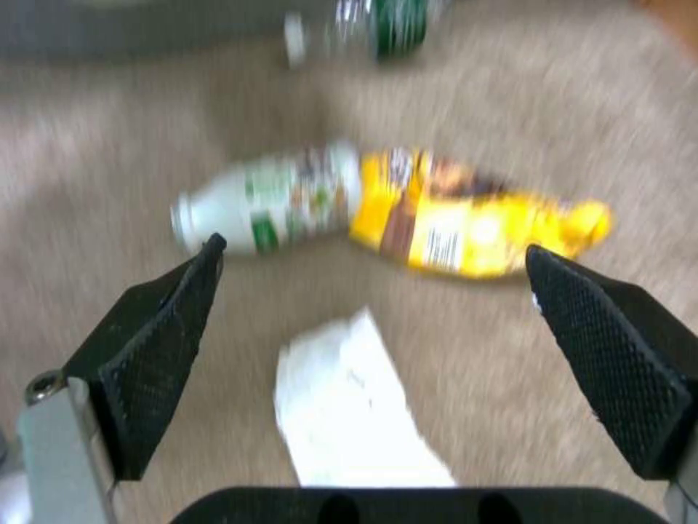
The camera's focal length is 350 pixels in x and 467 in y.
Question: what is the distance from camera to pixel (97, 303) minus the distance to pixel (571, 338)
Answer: Pixel (97, 303) sits 7.6 inches further back.

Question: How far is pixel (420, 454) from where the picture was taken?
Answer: 10.3 inches, roughly.

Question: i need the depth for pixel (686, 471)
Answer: I'd say 2.8 inches.

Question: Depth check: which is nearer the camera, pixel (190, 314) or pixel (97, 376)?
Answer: Pixel (97, 376) is closer to the camera.

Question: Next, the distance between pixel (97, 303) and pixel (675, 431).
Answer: Close to 13.9 inches.

